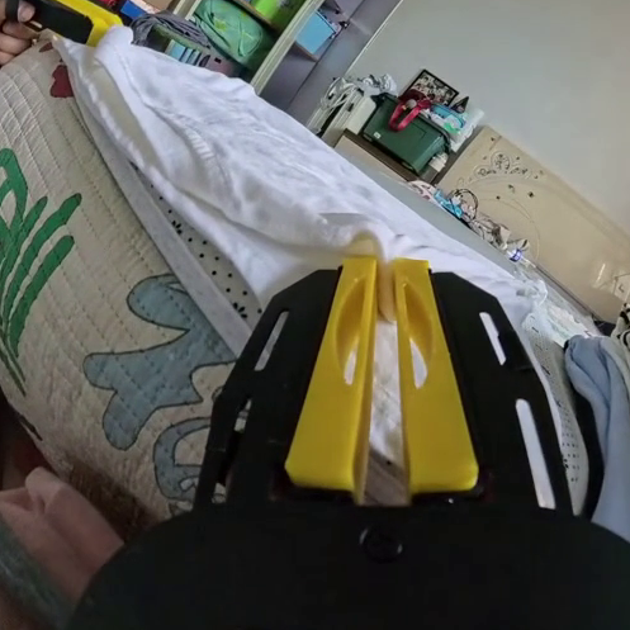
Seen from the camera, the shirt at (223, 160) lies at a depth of 20.3 centimetres.
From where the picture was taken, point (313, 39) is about 241.0 centimetres away.
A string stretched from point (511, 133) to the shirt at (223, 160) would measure 270.6 centimetres.
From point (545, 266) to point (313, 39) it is 260.7 centimetres.
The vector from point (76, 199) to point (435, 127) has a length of 242.6 centimetres.
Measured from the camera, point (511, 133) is 212.1 centimetres away.
